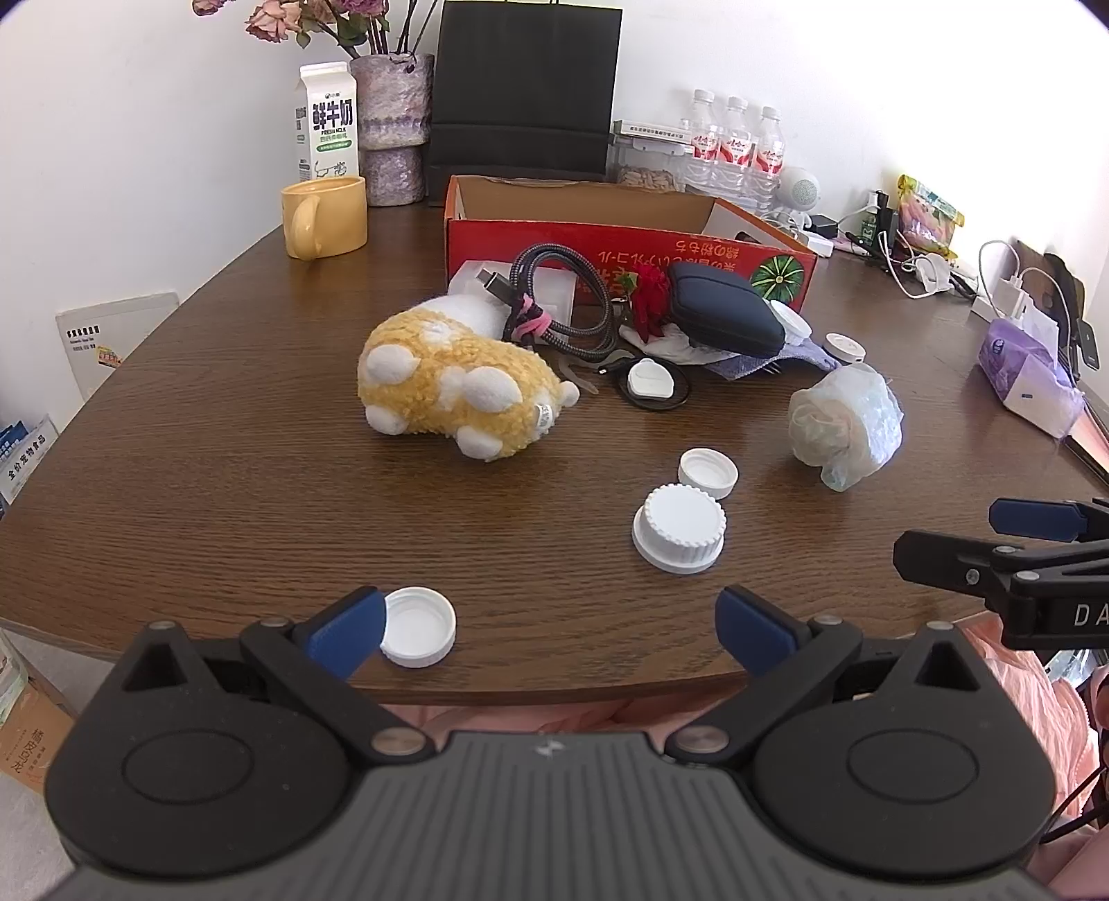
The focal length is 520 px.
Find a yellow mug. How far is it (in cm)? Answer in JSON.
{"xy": [324, 217], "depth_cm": 45.4}
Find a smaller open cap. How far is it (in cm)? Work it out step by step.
Location: (709, 473)
Edges: (680, 458), (735, 484)
Apparent size = √((735 - 680)² + (484 - 458)²) = 61 px
True size ≈ 3.1 cm
Depth = focal length · true size / apparent size = 520 · 3.1 / 61 = 26.4 cm
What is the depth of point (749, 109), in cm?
67.8
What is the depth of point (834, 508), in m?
0.247
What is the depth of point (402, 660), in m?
0.163
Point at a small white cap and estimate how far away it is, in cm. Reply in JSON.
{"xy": [418, 626], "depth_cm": 17.3}
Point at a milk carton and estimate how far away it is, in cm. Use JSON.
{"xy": [328, 132], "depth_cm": 54.3}
